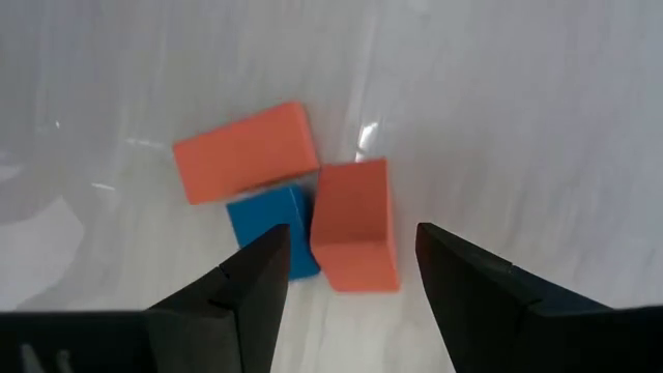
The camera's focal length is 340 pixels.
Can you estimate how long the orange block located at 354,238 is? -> Around 52 millimetres.
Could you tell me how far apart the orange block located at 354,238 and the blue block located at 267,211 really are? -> Around 36 millimetres.
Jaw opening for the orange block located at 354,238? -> Around 29 millimetres.
